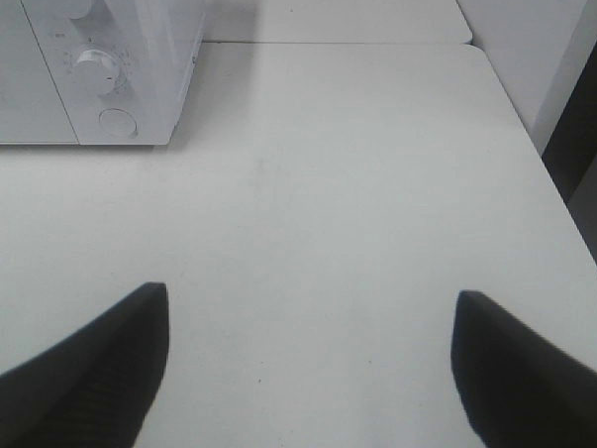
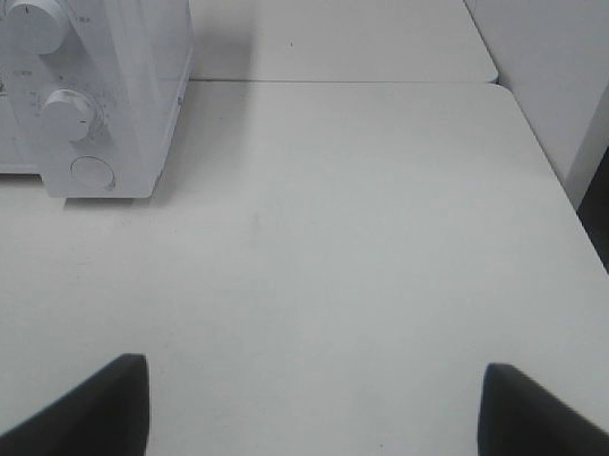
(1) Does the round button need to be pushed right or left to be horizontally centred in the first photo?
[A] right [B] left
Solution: A
